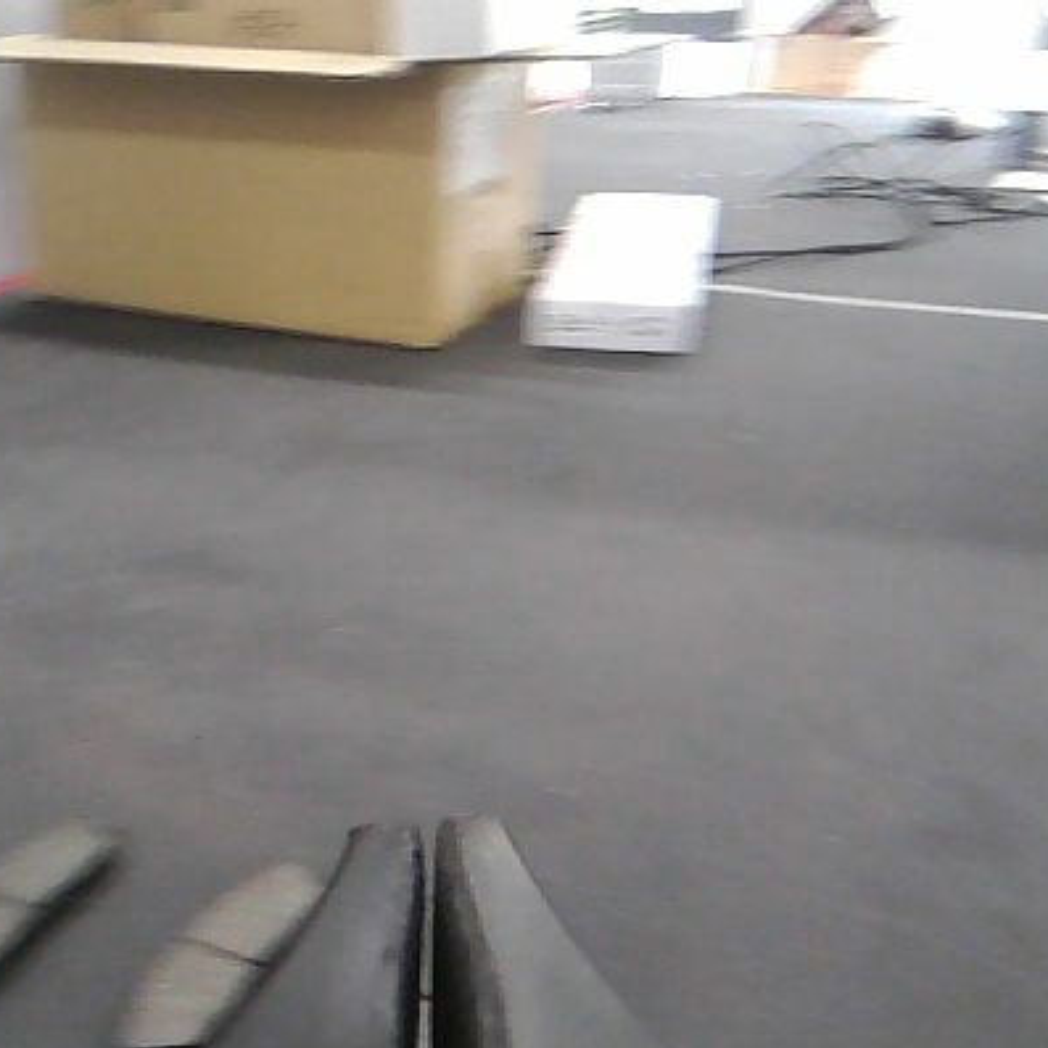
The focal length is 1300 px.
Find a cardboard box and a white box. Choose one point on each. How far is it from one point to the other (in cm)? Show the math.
Cardboard box: pixel (331, 199), depth ≈ 117.2 cm
White box: pixel (624, 289), depth ≈ 122.3 cm
Gap across the image ≈ 27.9 cm
Depth gap = 122.3 - 117.2 = 5.1 cm
Straight-line distance = sqrt(gap across the image^2 + depth gap^2) = sqrt(27.9^2 + 5.1^2) = 28.4 cm
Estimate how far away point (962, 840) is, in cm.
53.8
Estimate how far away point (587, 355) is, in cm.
119.5
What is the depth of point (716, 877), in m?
0.515
